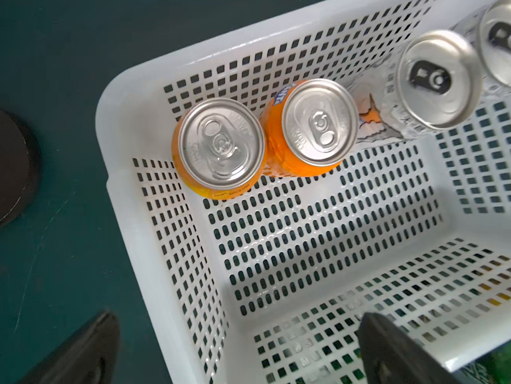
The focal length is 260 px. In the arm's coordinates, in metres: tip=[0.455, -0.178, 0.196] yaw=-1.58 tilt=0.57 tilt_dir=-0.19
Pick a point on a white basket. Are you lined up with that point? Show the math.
White basket: pixel (453, 232)
Spot straight below the gripper: (220, 248)
Gap right in the image ≈ 0.264 m
Gap up in the image ≈ 0.012 m
Image right, in the arm's axes = (cos(yaw), sin(yaw)) = (cos(-1.58), sin(-1.58)) = (-0.009, -1.000)
Image up, in the arm's axes = (-sin(yaw), cos(yaw)) = (1.000, -0.009)
Move = gap right × image right + gap up × image up = 0.264 × (-0.009, -1.000) + 0.012 × (1.000, -0.009) = (0.010, -0.264) m
Goal = tip + move = (0.455, -0.178) + (0.010, -0.264) = (0.465, -0.442) m
Length of the move = √(0.010² + (-0.264)²) = 0.264 m
Lined up (within 0.02 m)? 0.264 ≥ 0.02, so no
